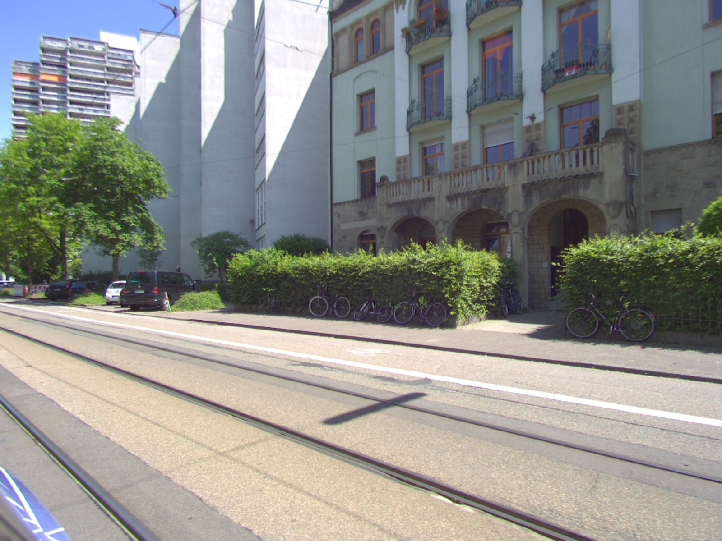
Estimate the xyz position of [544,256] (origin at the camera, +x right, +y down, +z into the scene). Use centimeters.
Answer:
(665, -48, 1604)

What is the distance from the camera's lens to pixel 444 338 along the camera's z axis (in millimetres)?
10281

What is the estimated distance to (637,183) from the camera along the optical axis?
45.9 ft

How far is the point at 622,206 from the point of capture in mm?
12916

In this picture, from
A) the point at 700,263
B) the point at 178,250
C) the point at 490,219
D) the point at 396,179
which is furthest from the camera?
the point at 178,250

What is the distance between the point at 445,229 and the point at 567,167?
487 cm

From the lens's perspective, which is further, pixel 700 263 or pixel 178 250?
pixel 178 250

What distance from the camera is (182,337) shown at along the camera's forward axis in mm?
11807

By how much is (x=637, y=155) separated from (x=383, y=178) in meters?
9.50

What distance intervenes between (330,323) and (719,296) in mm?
9736

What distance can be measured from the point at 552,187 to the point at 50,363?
13786mm

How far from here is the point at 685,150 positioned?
13.5 m

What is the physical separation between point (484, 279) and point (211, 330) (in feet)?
26.9

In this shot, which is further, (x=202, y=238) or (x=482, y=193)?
(x=202, y=238)

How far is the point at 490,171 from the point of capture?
1961 cm

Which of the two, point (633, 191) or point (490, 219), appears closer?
point (633, 191)

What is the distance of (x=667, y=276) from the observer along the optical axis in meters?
8.86

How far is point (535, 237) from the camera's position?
53.3 feet

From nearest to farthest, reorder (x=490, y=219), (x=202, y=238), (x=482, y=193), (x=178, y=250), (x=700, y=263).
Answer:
(x=700, y=263), (x=482, y=193), (x=490, y=219), (x=202, y=238), (x=178, y=250)

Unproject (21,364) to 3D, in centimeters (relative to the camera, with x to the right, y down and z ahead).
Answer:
(-588, 158, 801)

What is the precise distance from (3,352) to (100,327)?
526 centimetres

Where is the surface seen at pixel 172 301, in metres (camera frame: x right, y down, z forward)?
(-9.41, 1.52, 22.80)

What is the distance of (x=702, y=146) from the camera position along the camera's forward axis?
1322cm
